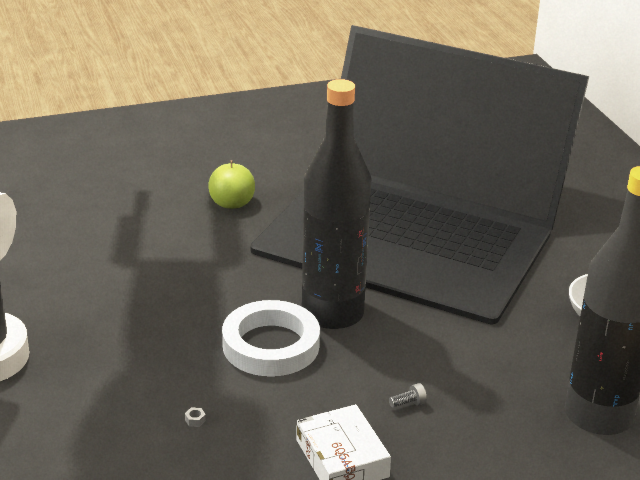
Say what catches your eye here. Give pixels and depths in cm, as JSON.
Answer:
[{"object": "box", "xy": [343, 446], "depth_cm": 125.4}, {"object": "bolt", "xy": [411, 396], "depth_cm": 134.4}]

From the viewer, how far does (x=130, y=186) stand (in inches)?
68.03

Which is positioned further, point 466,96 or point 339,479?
point 466,96

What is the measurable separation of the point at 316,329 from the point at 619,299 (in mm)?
364

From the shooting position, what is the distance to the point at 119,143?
1830 millimetres

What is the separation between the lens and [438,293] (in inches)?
59.48

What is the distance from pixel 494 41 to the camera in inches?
170.97

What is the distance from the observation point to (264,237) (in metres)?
1.606

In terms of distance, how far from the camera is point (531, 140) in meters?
1.634

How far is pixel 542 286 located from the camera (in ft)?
5.083

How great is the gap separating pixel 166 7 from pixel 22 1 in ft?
1.745

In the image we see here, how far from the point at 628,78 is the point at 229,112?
0.611m

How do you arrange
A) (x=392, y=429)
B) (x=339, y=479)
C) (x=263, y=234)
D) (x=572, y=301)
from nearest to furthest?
(x=339, y=479) < (x=392, y=429) < (x=572, y=301) < (x=263, y=234)

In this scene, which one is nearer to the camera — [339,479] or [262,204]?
[339,479]

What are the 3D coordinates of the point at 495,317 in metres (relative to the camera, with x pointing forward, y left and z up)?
(1.475, -0.210, -0.093)

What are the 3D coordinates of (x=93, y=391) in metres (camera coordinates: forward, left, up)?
(1.361, 0.250, -0.167)

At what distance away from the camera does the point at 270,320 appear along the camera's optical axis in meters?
1.464

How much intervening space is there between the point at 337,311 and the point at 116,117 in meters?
0.620
